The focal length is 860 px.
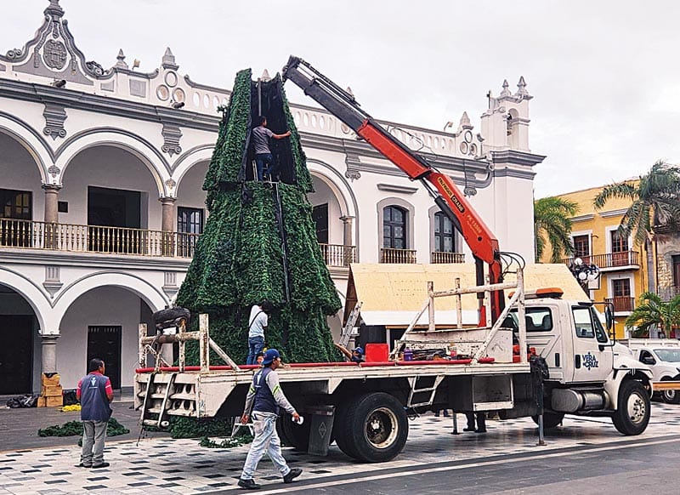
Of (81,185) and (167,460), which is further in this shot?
(81,185)

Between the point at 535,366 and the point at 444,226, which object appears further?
the point at 444,226

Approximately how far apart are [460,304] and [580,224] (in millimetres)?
35752

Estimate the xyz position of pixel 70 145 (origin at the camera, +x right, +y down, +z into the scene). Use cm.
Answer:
(-727, -277, 2325)

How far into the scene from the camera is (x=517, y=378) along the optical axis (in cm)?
1363

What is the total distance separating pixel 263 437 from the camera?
10180 mm

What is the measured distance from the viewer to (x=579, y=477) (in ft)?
34.6

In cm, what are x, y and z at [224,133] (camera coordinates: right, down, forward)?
(-202, -200, 1509)

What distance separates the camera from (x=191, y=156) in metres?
25.3

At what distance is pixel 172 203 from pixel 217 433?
39.6 ft

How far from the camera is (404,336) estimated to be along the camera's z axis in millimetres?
15000

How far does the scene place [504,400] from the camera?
13211 mm

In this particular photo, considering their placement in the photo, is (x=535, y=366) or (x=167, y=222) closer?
(x=535, y=366)

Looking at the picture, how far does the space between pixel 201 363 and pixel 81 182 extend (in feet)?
54.3

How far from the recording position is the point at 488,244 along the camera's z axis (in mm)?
15383

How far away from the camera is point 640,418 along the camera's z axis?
15008mm

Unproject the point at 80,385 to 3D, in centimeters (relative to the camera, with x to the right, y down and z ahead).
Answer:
(-373, 198, 1234)

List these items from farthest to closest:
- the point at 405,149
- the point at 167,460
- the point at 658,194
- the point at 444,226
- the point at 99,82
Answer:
the point at 658,194, the point at 444,226, the point at 99,82, the point at 405,149, the point at 167,460

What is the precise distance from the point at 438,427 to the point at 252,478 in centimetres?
716

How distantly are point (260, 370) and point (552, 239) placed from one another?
32.5m

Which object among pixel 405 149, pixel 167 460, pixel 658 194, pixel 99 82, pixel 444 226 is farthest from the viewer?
pixel 658 194

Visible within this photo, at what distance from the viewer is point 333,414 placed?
11.8 m

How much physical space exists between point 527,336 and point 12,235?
14.1 meters
